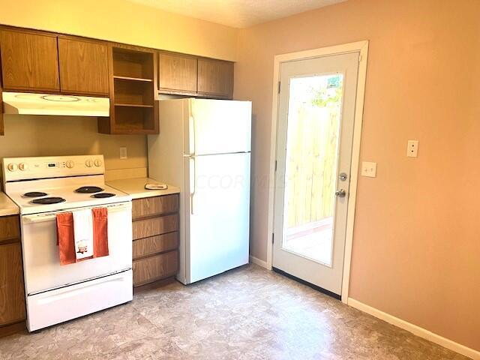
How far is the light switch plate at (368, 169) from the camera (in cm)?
259.4
